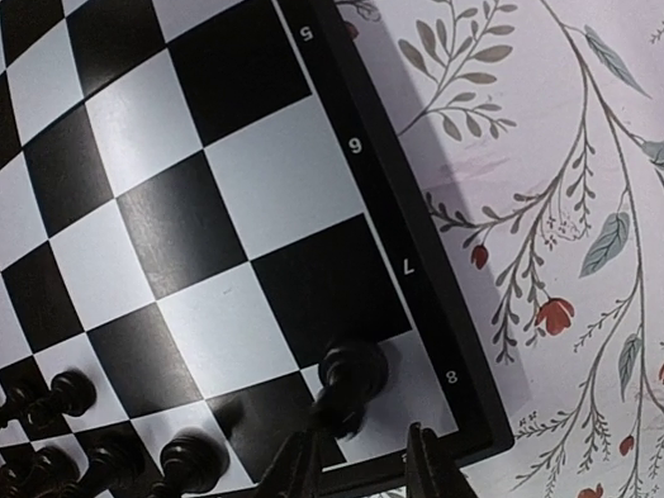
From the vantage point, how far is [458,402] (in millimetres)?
106

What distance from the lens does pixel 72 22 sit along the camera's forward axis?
10.8 cm

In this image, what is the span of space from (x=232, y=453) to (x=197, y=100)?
0.10 metres

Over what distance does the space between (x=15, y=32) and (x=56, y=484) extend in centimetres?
16.5

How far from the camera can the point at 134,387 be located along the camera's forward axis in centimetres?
12.1

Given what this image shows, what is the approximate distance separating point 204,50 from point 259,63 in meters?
0.02

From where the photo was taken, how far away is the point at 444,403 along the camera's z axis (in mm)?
107

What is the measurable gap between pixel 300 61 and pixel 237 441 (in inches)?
4.21

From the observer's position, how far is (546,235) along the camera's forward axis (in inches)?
4.43

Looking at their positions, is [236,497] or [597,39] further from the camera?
[236,497]

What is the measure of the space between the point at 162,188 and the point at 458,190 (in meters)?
0.08

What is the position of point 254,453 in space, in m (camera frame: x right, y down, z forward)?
(-0.024, 0.061, 0.118)

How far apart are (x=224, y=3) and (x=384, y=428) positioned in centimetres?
12.3

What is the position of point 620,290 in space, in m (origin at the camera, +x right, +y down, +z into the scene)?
(0.087, 0.014, 0.111)

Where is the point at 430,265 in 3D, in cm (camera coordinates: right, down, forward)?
(2.4, 0.4, 10.2)

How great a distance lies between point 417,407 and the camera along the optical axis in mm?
108

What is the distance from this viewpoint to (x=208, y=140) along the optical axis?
0.11 meters

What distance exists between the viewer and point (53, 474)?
0.411 ft

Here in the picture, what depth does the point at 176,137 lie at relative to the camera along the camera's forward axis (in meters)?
0.11
